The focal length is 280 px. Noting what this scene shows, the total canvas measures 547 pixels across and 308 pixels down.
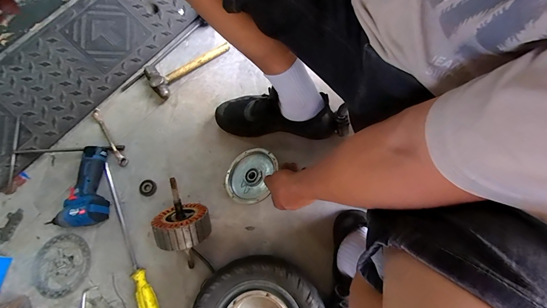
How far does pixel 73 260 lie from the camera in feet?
2.10

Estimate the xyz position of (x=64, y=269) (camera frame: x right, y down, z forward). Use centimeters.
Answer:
(-47.2, 26.0, 63.2)

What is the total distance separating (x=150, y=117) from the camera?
74.3cm

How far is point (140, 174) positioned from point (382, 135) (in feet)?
1.98

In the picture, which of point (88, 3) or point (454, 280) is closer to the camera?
point (454, 280)

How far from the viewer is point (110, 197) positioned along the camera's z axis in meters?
0.69

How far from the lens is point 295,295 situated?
20.04 inches

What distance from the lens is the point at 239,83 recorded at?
29.64 inches

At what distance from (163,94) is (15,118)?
0.39m

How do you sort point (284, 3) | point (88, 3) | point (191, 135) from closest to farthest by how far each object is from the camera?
point (284, 3) < point (191, 135) < point (88, 3)

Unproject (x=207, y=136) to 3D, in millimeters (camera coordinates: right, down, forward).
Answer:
(-169, -43, 713)

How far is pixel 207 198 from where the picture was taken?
66.4 centimetres

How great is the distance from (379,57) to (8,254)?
90.0cm

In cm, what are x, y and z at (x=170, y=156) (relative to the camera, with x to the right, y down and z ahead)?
(-25.9, 0.5, 70.1)

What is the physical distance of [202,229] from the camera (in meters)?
0.56

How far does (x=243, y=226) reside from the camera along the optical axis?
638mm

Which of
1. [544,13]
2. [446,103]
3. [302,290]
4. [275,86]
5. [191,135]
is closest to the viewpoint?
[544,13]

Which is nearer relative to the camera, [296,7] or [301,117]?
[296,7]

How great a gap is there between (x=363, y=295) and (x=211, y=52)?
0.69 m

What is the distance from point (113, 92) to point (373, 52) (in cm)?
71.9

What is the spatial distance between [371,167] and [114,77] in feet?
2.51

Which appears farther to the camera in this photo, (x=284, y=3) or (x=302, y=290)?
(x=302, y=290)

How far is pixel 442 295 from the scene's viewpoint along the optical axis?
17.0 cm
